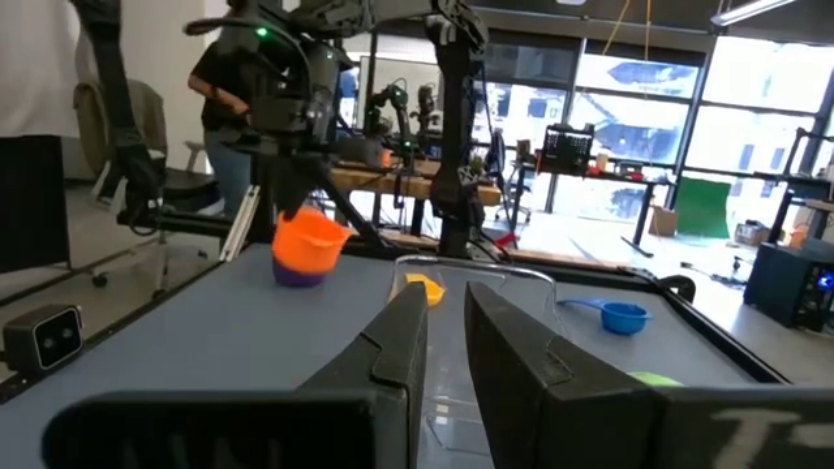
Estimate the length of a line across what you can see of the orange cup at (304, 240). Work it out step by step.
Physical size ~ 8.8 cm
Endpoints: (278, 227), (338, 257)
Size in the image = sqrt((338 - 278)**2 + (257 - 227)**2) = 67 px
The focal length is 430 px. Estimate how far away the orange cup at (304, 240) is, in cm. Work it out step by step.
Depth = focal length * physical size / size in the image = 430 * 8.8 / 67 = 56.5 cm
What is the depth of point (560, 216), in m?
4.210
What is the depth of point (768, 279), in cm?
306.6
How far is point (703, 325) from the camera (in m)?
0.594
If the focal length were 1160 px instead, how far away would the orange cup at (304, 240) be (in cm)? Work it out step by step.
Depth = focal length * physical size / size in the image = 1160 * 8.8 / 67 = 152.4 cm
